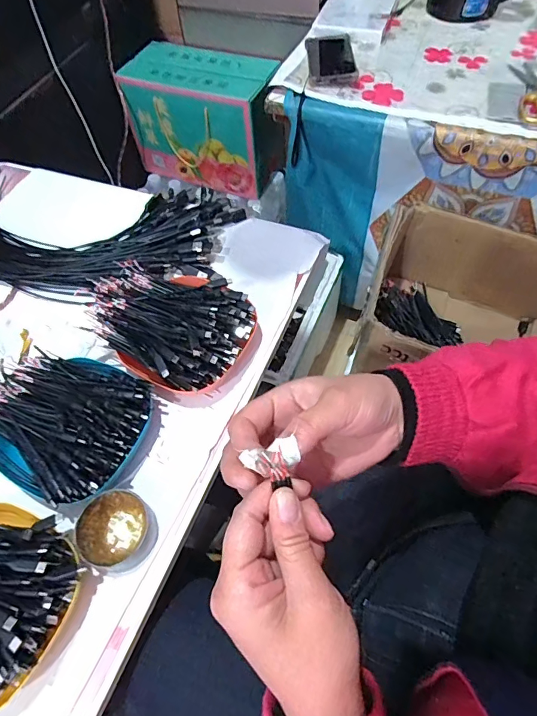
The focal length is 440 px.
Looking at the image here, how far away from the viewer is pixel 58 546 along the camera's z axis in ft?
1.186

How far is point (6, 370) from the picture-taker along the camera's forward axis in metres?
0.453

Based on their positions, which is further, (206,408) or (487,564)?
(206,408)

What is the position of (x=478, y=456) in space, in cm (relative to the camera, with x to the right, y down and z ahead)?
(16.1, 7.6, 34.3)

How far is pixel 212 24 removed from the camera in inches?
36.43

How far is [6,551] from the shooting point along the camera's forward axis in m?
0.354

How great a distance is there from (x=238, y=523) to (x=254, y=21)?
1.019 m

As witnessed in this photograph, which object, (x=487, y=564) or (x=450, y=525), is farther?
(x=450, y=525)

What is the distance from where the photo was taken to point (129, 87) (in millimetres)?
921

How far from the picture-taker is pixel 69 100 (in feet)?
2.728

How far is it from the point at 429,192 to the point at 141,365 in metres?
0.580

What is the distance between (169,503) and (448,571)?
0.248 meters

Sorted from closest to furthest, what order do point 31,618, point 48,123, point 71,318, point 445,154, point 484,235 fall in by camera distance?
point 31,618 < point 71,318 < point 445,154 < point 484,235 < point 48,123

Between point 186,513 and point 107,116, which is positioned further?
point 107,116

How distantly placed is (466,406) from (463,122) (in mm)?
544

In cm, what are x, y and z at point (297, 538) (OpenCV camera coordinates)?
(1.6, 9.8, 24.2)

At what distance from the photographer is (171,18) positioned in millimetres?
966

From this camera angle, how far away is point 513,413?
0.326 metres

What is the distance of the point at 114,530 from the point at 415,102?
732mm

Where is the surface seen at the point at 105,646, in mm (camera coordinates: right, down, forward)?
(-131, 231, 353)

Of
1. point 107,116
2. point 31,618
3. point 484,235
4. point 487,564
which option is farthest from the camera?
point 107,116

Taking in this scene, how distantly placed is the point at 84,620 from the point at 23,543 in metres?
0.081

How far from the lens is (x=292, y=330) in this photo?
107.1 centimetres
